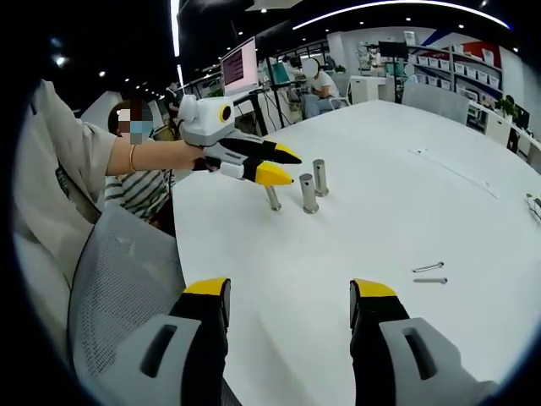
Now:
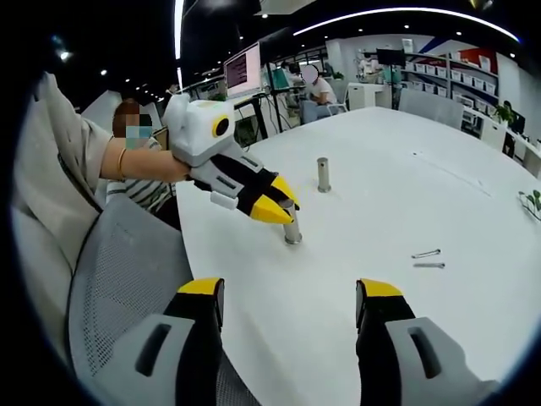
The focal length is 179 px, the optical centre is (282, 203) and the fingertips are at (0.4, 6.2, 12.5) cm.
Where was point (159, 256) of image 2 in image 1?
[153, 266]
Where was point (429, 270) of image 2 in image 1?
[430, 285]
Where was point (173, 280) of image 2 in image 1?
[170, 291]
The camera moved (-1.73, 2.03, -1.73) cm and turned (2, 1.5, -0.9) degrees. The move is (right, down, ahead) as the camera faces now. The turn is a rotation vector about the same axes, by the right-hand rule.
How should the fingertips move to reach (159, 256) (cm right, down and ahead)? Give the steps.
Match in image 1: (153, 266)
Lens distortion: too large to triangulate
Depth ≈ 23.4 cm
Right of the camera ≈ -20.4 cm
Down from the camera ≈ 8.7 cm
From the fingertips = (right, down, depth) − fingertips = (-20.4, 8.7, 23.4) − (0.4, 6.2, 12.5) = (-20.8, 2.5, 10.9) cm
Between the fingers? no
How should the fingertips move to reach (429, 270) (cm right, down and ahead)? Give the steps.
Match in image 1: (430, 285)
Lens distortion: too large to triangulate
Depth ≈ 16.4 cm
Right of the camera ≈ 19.4 cm
Down from the camera ≈ 8.8 cm
From the fingertips = (right, down, depth) − fingertips = (19.4, 8.8, 16.4) − (0.4, 6.2, 12.5) = (19.0, 2.6, 3.9) cm
Between the fingers? no
